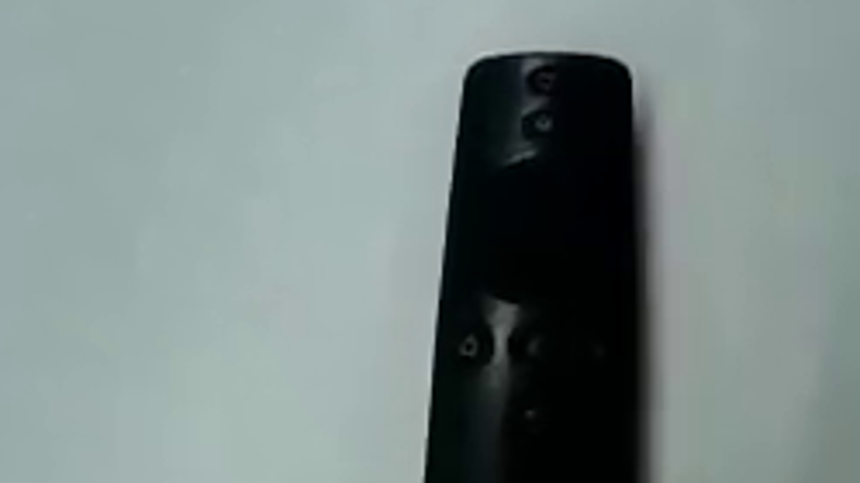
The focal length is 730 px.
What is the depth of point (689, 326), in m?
0.145
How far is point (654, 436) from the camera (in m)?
0.136
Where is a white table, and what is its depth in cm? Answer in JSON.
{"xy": [81, 225], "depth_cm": 15.8}
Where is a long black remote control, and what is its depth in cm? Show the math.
Pixel: (533, 398)
Opposite edges: (430, 434), (640, 434)
Size in the image = 640 − 430 = 210 px
Physical size ≈ 3.5 cm
Distance from the camera = focal length × physical size / size in the image = 730 × 3.5 / 210 = 12.2 cm
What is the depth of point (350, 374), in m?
0.142
